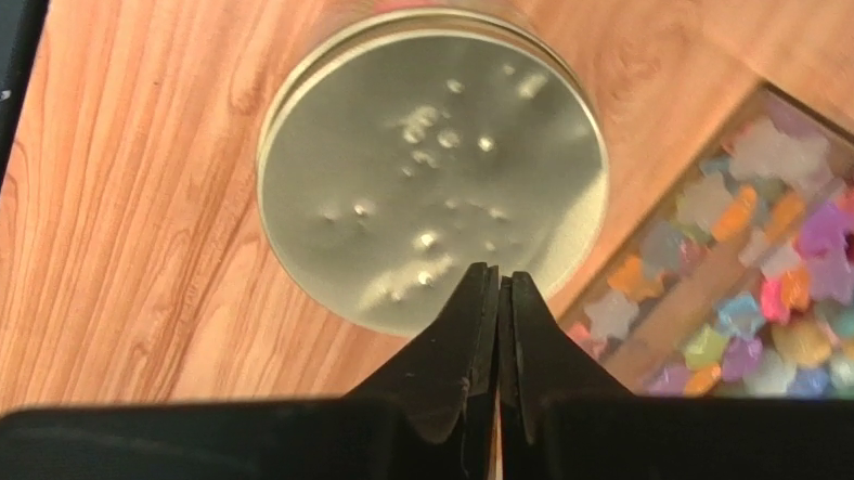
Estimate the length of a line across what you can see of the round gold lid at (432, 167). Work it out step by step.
Actual size ≈ 7.8 cm
Endpoints: (262, 219), (592, 119)
Apparent size = √((592 − 262)² + (219 − 119)²) = 345 px
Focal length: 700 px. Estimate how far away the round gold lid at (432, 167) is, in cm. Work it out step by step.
Depth = focal length × actual size ÷ apparent size = 700 × 7.8 ÷ 345 = 15.8 cm
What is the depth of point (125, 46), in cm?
20.0
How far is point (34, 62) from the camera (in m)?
0.198
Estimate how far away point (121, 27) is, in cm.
19.8
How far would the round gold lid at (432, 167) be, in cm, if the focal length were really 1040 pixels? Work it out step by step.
Depth = focal length × actual size ÷ apparent size = 1040 × 7.8 ÷ 345 = 23.5 cm
